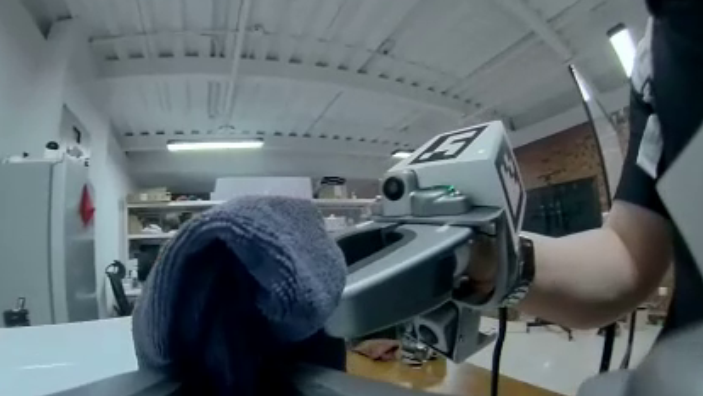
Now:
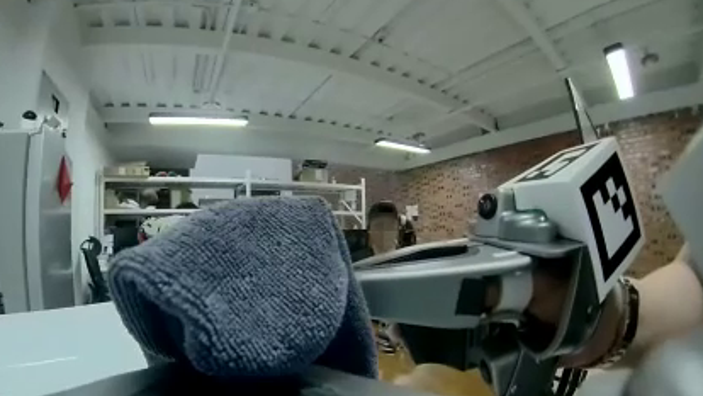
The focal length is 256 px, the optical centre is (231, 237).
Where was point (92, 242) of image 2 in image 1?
[117, 266]
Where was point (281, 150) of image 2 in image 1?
[298, 169]
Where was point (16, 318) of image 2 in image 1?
[39, 329]
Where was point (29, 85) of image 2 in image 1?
[51, 118]
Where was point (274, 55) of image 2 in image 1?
[283, 76]
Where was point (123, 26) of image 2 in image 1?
[136, 58]
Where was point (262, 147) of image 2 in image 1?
[279, 167]
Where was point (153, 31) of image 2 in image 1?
[166, 61]
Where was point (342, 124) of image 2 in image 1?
[357, 139]
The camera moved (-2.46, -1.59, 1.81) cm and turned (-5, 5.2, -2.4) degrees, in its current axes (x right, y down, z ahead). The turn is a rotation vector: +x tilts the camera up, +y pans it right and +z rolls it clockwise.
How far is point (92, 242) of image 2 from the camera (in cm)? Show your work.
In image 1: (117, 266)
Lens distortion: too large to triangulate
Depth by eye: about 214.6 cm
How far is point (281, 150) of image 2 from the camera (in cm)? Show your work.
In image 1: (298, 169)
Lens distortion: small
Corrected for the turn = (298, 169) rotated by (5, -5.2, 2.4) degrees = (278, 149)
Shift in x = 278 - 281 = -3 px, too small to triangulate
Depth by eye: about 402.0 cm
